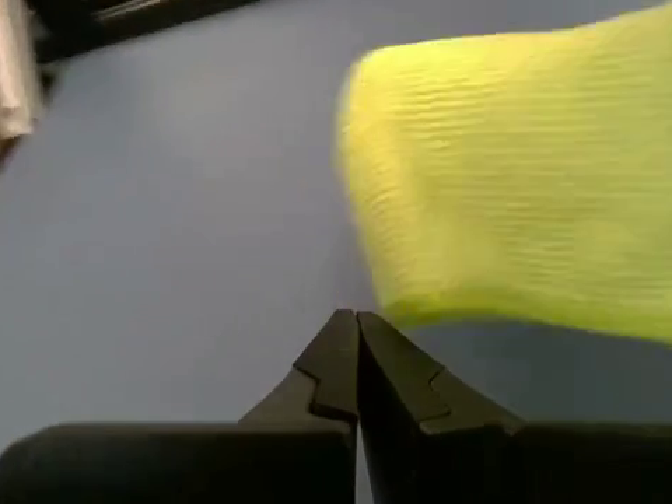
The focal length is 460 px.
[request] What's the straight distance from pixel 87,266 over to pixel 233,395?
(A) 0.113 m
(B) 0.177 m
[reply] (A) 0.113 m
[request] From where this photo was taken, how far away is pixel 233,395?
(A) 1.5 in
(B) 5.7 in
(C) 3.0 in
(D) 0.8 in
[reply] (B) 5.7 in
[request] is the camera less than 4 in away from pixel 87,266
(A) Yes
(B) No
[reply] (B) No
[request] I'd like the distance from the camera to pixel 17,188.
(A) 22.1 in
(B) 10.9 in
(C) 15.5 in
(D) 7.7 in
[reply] (B) 10.9 in
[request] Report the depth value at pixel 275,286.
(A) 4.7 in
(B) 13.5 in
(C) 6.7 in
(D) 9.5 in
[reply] (C) 6.7 in
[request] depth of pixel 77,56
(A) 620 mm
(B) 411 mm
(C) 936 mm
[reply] (B) 411 mm
